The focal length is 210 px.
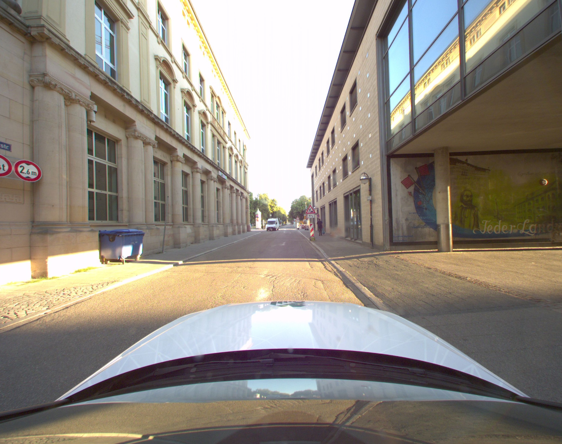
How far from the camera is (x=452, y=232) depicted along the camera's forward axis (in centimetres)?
921

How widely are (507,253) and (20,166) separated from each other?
15793 millimetres

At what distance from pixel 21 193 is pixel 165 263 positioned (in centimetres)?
445

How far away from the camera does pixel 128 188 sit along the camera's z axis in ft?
32.7

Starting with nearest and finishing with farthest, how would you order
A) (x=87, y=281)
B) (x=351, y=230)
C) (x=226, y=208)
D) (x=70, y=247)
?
(x=87, y=281) < (x=70, y=247) < (x=351, y=230) < (x=226, y=208)

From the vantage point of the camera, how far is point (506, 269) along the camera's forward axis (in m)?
5.43

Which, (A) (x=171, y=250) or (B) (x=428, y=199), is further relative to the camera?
(A) (x=171, y=250)

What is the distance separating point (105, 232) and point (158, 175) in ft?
21.7

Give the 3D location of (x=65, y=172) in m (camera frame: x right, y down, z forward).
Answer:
(-7.01, -1.51, 6.71)

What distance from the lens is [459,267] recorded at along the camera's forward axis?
5.76 meters

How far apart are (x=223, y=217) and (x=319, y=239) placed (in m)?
12.0

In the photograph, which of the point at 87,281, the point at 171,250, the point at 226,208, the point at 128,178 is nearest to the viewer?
the point at 87,281

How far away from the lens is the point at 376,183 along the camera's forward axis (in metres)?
9.89

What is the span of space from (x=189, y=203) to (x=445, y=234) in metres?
16.1

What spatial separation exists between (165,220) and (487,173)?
50.5 ft

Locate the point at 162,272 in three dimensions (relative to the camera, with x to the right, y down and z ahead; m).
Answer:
(-4.23, 1.78, 7.29)

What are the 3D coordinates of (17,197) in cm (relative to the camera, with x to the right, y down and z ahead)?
(-748, -65, 588)

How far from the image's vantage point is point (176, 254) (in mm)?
11058

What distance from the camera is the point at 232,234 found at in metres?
25.6

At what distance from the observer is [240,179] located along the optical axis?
33175 millimetres

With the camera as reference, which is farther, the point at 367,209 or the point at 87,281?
the point at 367,209

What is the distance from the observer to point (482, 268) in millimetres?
5577

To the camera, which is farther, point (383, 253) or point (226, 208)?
point (226, 208)
